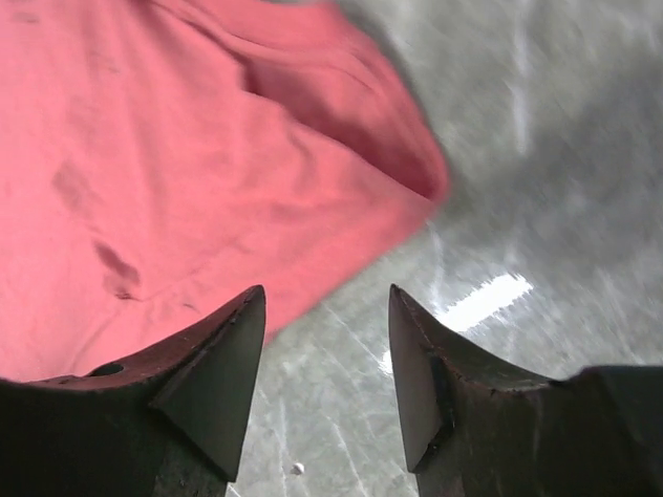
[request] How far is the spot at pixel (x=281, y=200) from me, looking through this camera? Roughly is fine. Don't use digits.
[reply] Twenty-one centimetres.
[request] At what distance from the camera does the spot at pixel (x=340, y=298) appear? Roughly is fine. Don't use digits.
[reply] Twenty-one centimetres.
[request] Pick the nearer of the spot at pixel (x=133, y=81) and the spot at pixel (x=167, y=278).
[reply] The spot at pixel (x=133, y=81).
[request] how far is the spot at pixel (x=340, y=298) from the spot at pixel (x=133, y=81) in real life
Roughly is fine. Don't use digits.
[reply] Seventeen centimetres.
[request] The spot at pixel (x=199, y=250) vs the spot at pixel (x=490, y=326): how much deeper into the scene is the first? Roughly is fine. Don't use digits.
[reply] Seven centimetres.
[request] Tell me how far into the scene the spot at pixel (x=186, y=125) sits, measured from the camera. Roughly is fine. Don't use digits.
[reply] Twenty-two centimetres.
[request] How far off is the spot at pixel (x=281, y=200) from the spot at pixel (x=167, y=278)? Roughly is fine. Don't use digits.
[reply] Twelve centimetres.
